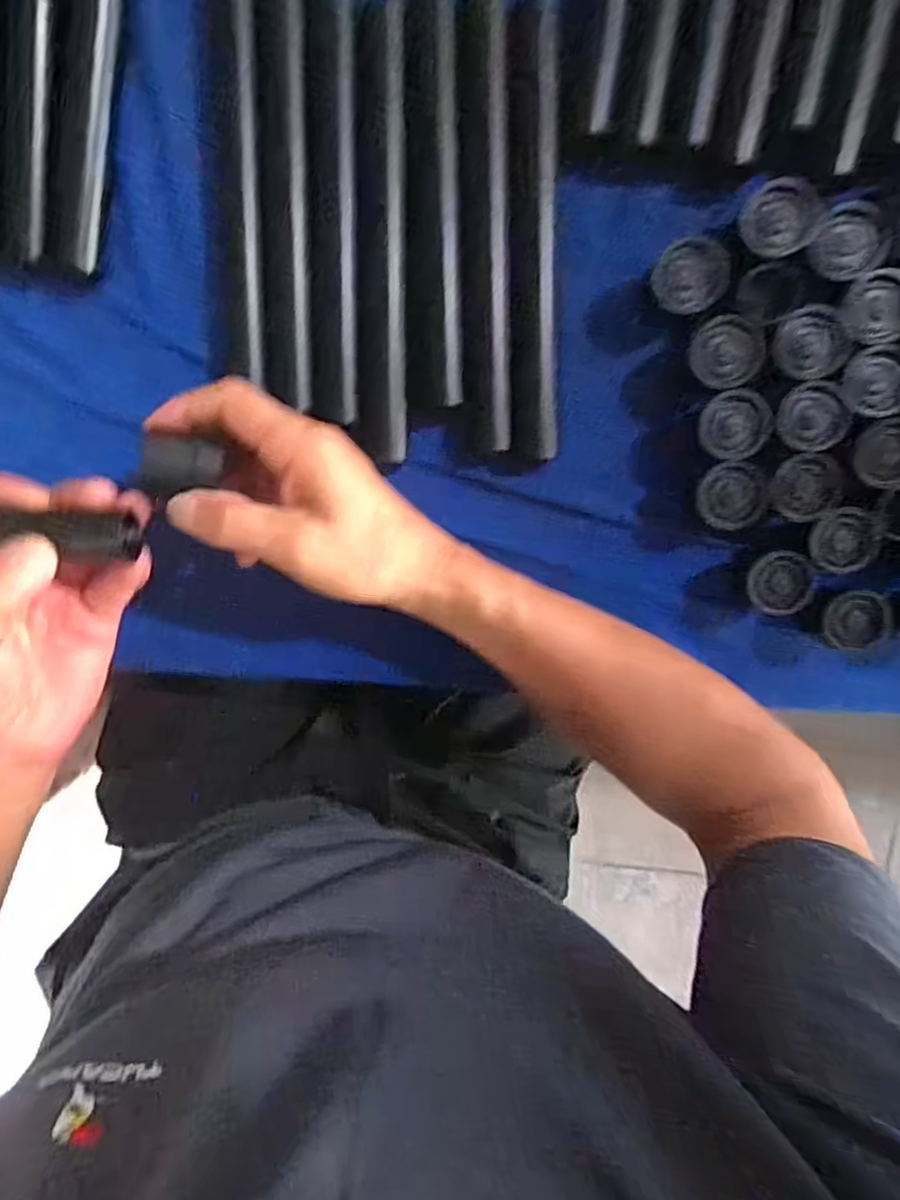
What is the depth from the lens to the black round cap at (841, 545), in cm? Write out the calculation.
Opposite edges: (807, 541), (882, 541)
Actual size across the line of sight ≈ 3.8 cm
Size in the image = 882 − 807 = 75 px
Focal length ≈ 620 px
Distance = focal length × actual size / size in the image = 620 × 3.8 / 75 = 31.4 cm
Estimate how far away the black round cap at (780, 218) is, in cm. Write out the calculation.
Opposite edges: (737, 218), (821, 218)
Actual size across the line of sight ≈ 4.1 cm
Size in the image = 821 − 737 = 84 px
Distance = focal length × actual size / size in the image = 620 × 4.1 / 84 = 30.3 cm
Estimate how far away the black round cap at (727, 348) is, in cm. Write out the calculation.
Opposite edges: (687, 353), (766, 353)
Actual size across the line of sight ≈ 4.0 cm
Size in the image = 766 − 687 = 79 px
Distance = focal length × actual size / size in the image = 620 × 4.0 / 79 = 31.4 cm
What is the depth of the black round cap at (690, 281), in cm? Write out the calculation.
Opposite edges: (649, 276), (731, 276)
Actual size across the line of sight ≈ 4.1 cm
Size in the image = 731 − 649 = 82 px
Distance = focal length × actual size / size in the image = 620 × 4.1 / 82 = 31.0 cm
